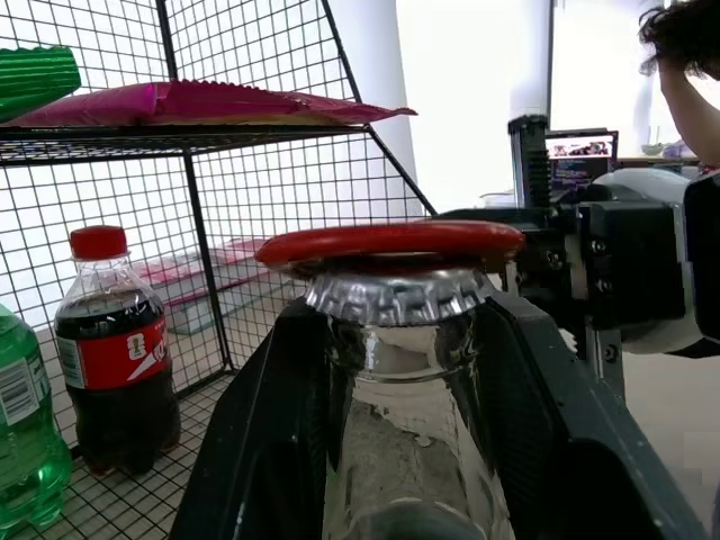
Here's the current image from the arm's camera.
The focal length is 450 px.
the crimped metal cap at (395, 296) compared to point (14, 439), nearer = the crimped metal cap at (395, 296)
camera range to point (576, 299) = 14.0 cm
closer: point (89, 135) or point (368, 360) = point (368, 360)
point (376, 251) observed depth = 6.5 cm
